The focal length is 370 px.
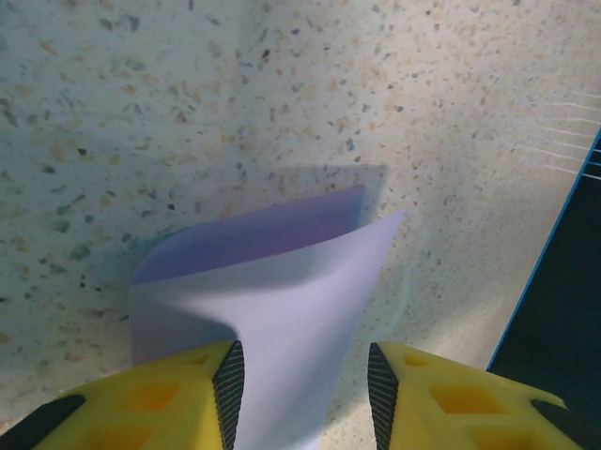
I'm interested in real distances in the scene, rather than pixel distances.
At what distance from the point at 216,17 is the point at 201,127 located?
2.3 centimetres

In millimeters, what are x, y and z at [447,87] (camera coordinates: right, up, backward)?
(61, 57, -152)

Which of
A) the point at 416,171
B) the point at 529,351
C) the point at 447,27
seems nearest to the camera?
the point at 447,27

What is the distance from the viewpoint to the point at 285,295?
12.5 cm

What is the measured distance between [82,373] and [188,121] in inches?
2.50

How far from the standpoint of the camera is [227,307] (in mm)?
107

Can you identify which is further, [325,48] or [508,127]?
[508,127]

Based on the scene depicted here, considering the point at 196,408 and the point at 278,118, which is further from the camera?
the point at 278,118

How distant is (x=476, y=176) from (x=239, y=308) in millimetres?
170

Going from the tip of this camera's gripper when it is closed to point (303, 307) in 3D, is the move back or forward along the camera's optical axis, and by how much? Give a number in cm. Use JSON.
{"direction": "forward", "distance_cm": 4.3}

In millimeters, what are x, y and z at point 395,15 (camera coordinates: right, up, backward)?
(30, 65, -113)

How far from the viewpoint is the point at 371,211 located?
0.481ft

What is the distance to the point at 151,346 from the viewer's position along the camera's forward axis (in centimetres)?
9.3

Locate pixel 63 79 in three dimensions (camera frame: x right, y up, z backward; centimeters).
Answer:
(-4.0, 2.5, -6.1)

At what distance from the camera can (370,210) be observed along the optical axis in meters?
0.15

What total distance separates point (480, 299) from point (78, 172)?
0.36 meters

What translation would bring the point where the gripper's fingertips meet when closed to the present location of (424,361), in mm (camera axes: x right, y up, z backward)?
(25, 6, 17)

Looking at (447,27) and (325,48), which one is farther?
(447,27)

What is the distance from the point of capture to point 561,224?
21.53 inches

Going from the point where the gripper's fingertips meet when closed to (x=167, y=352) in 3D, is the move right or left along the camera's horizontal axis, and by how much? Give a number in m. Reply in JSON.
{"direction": "left", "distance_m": 0.037}

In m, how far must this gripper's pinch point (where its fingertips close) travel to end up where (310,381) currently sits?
0.08

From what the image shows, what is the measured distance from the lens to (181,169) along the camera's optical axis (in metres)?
0.08

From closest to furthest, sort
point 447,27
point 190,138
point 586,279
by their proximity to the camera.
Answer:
point 190,138
point 447,27
point 586,279

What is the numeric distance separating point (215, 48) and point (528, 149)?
10.62 inches

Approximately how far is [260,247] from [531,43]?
0.642 ft

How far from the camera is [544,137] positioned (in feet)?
0.94

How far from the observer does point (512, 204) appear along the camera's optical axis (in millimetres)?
296
